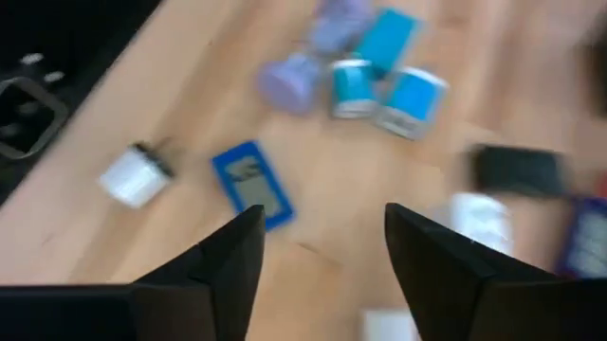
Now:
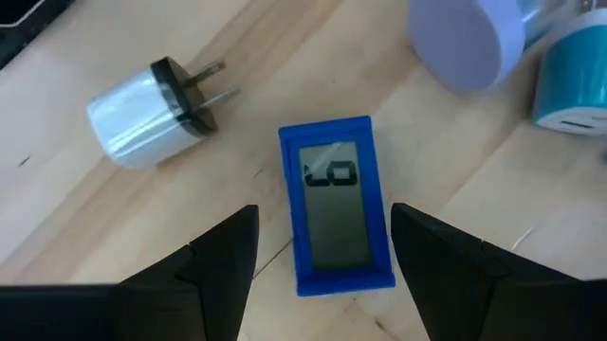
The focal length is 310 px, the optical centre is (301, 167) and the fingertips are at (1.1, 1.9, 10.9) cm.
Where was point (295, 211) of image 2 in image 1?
[233, 198]
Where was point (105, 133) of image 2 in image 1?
[115, 188]
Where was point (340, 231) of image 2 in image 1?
[261, 200]
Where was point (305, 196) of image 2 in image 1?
[236, 189]
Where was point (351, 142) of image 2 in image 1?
[251, 154]
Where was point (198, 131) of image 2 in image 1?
[167, 176]
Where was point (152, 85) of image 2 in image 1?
[134, 155]
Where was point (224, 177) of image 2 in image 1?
[188, 199]
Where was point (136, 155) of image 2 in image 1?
[136, 196]
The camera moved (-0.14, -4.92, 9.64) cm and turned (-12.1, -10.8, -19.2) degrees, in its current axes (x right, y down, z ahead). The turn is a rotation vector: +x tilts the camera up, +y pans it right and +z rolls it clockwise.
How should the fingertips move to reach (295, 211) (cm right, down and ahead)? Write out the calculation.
Same point in image 1: (233, 198)
Lens distortion: small
With the camera's turn undone = (233, 198) rotated by (12.1, 10.8, 19.2) degrees = (296, 119)
Disparity in y = 119 − 211 = -92 px
Pixels from centre = 119 − 167 = -48 px
Depth = (focal length × move down − pixels from centre × move ahead) ÷ disparity = (310 × (-4.92) − (-48) × 9.64) ÷ (-92) = (-1525.2 − (-462.72)) ÷ (-92) = -1062.48 ÷ (-92) = 11.5 cm
Right of the camera = (x − centre x) × depth ÷ focal length = (295 − 301) × 11.5 ÷ 310 = -0.2 cm
Down from the camera = (y − centre y) × depth ÷ focal length = (211 − 167) × 11.5 ÷ 310 = 1.6 cm
Offset = (right, down, depth) − fingertips = (-0.2, 1.6, 11.5) − (1.1, 1.9, 10.9) = (-1.3, -0.3, 0.6) cm
Would closing now pinch that exact spot? maybe
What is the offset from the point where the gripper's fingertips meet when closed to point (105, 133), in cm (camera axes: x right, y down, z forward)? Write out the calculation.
Same point in image 1: (115, 188)
Lens distortion: small
With the camera's turn undone = (115, 188) rotated by (12.1, 10.8, 19.2) degrees = (196, 75)
Disparity in x = 196 − 105 = 91 px
Pixels from centre = 196 − 301 = -105 px
Depth = (focal length × move right − pixels from centre × move ahead) ÷ disparity = (310 × (-0.14) − (-105) × 9.64) ÷ 91 = (-43.4 − (-1012.2)) ÷ 91 = 968.8 ÷ 91 = 10.6 cm
Right of the camera = (x − centre x) × depth ÷ focal length = (105 − 301) × 10.6 ÷ 310 = -6.7 cm
Down from the camera = (y − centre y) × depth ÷ focal length = (133 − 167) × 10.6 ÷ 310 = -1.2 cm
Offset = (right, down, depth) − fingertips = (-6.7, -1.2, 10.6) − (1.1, 1.9, 10.9) = (-7.8, -3.1, -0.3) cm
Would closing now pinch that exact spot? no
